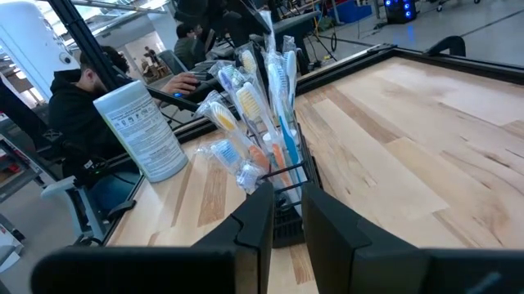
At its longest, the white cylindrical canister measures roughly 0.211 m.
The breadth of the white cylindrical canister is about 0.103 m.
